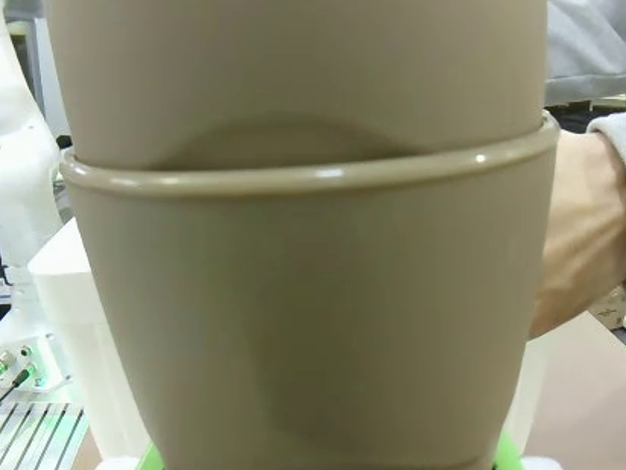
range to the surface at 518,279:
7.3 centimetres
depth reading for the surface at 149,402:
8.0 centimetres
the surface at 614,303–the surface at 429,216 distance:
255.5 centimetres
